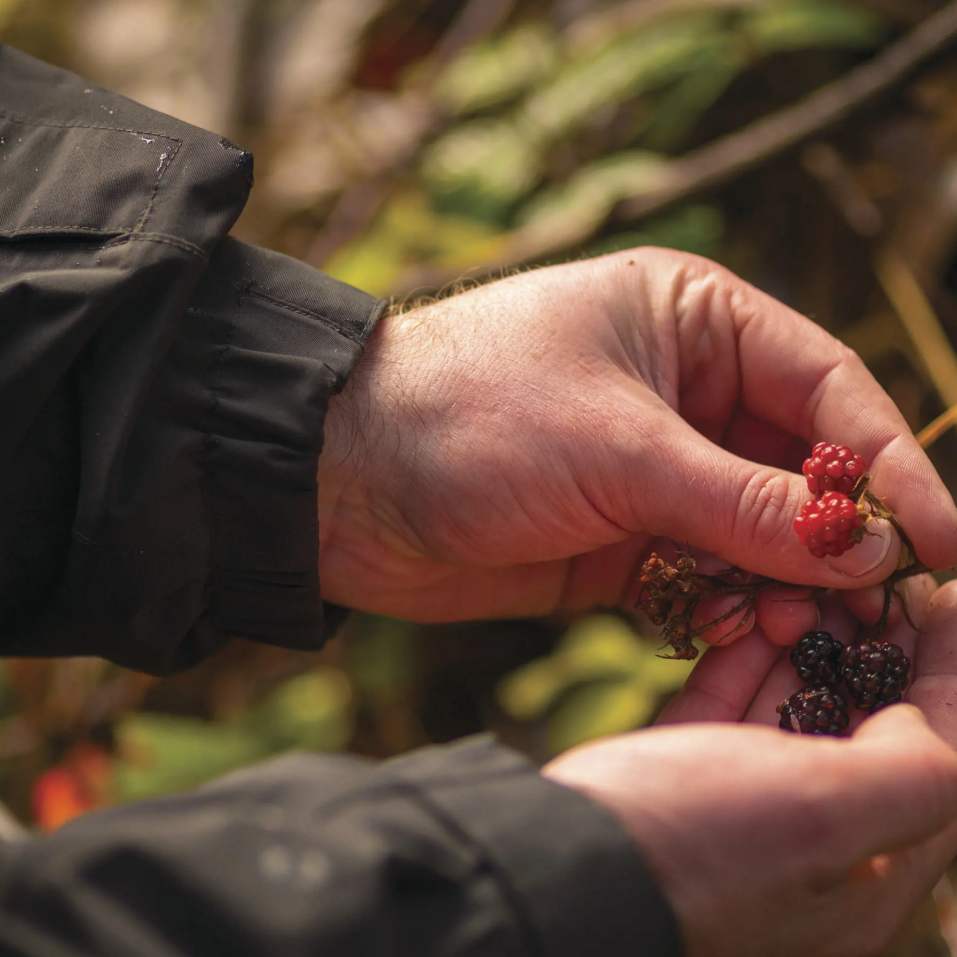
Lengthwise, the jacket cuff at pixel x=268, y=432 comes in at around ten centimetres.
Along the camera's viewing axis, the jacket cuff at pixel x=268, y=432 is thirty-five centimetres out.
